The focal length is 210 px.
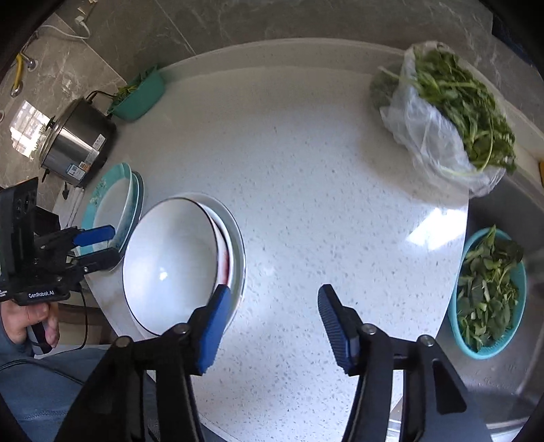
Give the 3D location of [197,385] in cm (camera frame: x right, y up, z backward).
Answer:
(-9.0, -17.9, -18.9)

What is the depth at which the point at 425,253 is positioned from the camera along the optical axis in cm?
16.2

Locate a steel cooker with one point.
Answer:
(74, 138)

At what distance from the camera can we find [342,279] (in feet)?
0.598

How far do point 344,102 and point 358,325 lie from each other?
11.37 inches

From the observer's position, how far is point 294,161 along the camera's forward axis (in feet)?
0.762

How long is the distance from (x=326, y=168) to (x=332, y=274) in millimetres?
116

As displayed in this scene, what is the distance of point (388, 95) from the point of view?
176 millimetres

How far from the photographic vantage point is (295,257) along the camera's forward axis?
0.201 meters

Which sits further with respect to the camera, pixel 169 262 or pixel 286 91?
pixel 286 91

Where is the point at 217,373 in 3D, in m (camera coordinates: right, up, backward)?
(-0.061, -0.152, -0.187)

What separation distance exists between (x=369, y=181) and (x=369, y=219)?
0.143ft

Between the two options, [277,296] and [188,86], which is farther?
[188,86]

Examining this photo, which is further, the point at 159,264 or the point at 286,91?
the point at 286,91

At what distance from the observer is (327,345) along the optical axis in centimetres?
16.8

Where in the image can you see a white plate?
(238, 252)

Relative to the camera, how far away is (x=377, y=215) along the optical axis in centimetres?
18.8

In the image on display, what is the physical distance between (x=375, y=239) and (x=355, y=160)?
9.2 cm

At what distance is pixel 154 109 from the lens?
403mm
